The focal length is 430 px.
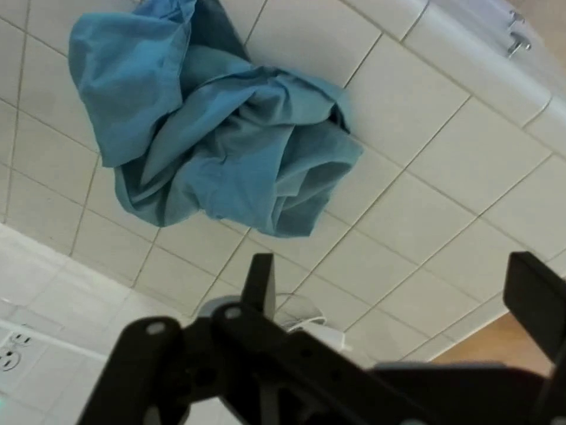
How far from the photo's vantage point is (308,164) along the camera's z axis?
1.402 feet

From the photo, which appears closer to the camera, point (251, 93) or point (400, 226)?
point (251, 93)

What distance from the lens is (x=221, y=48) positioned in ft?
1.51

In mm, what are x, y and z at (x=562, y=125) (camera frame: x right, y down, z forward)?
(282, -88, 419)

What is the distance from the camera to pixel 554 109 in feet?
1.36

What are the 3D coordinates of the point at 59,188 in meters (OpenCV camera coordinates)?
(-0.328, -0.036, 0.663)

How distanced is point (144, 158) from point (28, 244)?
1.307 feet

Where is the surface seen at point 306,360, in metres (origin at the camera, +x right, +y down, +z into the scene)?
(0.005, 0.031, 0.089)

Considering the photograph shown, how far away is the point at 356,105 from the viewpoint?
0.46m

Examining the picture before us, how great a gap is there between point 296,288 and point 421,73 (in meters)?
0.38

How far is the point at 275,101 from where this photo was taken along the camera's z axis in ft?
1.27

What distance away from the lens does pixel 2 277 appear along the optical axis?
2.271 feet

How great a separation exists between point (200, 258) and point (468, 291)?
400mm

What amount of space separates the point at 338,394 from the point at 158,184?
1.426ft

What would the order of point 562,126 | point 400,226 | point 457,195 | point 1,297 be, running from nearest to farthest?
point 562,126 → point 457,195 → point 400,226 → point 1,297

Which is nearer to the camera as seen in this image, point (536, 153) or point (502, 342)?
point (536, 153)

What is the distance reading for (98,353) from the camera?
68.0 centimetres

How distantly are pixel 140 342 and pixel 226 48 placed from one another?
411 mm

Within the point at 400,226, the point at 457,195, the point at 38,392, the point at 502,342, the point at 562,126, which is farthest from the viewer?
the point at 502,342

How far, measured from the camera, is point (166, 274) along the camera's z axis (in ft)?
2.40

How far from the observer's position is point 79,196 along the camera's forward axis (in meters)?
0.66

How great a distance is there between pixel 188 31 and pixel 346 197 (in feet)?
0.85

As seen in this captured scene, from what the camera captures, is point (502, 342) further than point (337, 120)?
Yes
